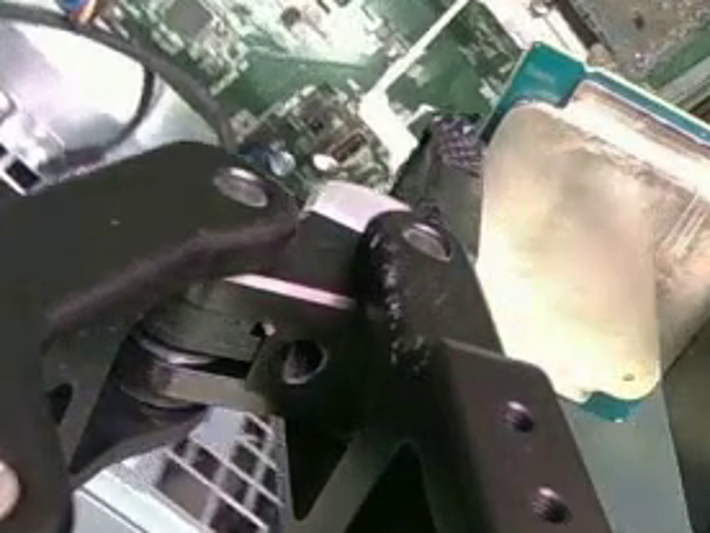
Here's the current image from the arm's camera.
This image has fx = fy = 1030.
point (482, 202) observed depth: 0.14 meters
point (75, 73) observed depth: 0.35 meters
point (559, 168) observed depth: 0.14 meters
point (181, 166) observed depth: 0.11 meters
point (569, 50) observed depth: 0.30 meters
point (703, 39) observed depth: 0.29 meters
